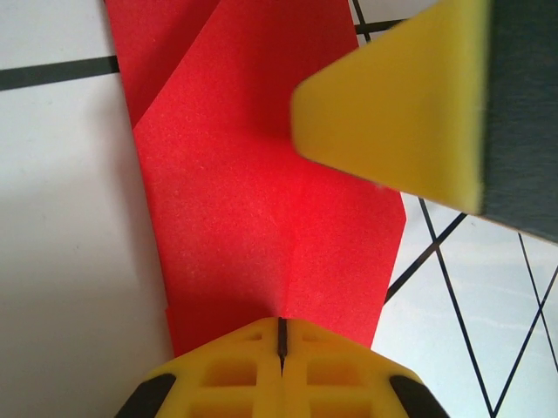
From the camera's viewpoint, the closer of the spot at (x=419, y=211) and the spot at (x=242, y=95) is the spot at (x=242, y=95).
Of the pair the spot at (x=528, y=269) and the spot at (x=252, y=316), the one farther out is the spot at (x=528, y=269).
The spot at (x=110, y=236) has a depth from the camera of 7.6 cm.
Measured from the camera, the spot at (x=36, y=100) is 7.0 cm away.
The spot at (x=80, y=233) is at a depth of 7.2 cm.
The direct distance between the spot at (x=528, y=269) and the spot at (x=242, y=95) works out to 23.6 cm.
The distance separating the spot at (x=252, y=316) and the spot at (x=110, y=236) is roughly 4.1 cm.
